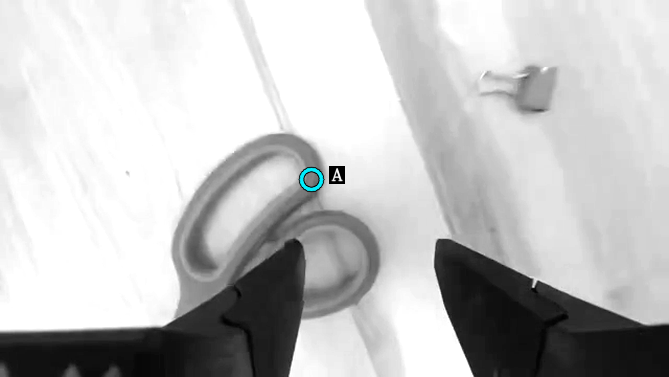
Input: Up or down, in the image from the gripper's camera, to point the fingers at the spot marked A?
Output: Direction: up.
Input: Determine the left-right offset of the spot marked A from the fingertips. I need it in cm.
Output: Estimate: 2 cm to the left.
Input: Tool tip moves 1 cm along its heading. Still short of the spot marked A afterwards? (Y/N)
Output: Y
